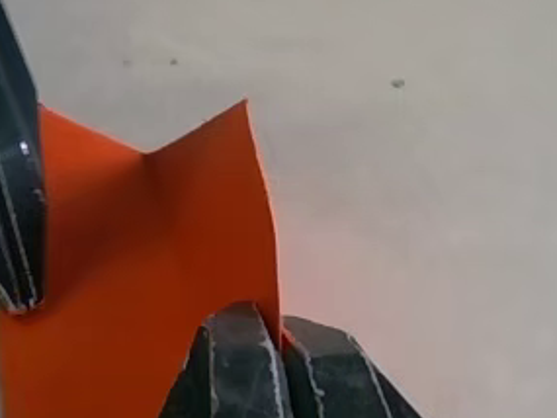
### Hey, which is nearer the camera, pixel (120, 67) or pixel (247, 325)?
Looks like pixel (247, 325).

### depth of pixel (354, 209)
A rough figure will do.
Looks like 0.19 metres.

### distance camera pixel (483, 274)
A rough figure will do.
Looks like 0.18 metres.

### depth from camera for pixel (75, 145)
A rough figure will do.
Close to 0.17 metres.

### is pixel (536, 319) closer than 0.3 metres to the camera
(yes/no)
Yes

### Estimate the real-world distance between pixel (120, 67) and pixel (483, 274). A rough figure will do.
roughly 0.11 metres

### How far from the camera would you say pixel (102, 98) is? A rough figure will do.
0.20 metres.

